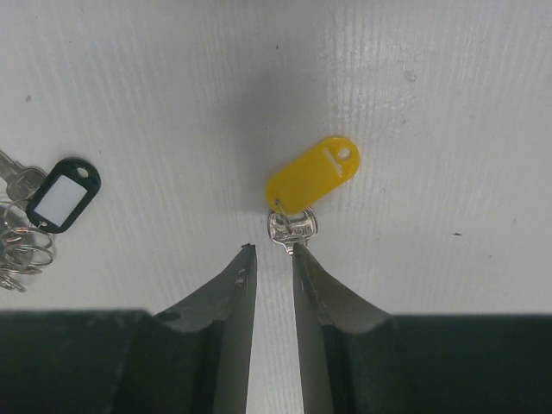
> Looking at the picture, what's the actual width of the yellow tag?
The yellow tag is roughly 0.02m across.
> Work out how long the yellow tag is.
The maximum extent of the yellow tag is roughly 0.05m.
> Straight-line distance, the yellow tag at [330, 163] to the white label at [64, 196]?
In the real scene, the yellow tag at [330, 163] and the white label at [64, 196] are separated by 0.13m, point to point.
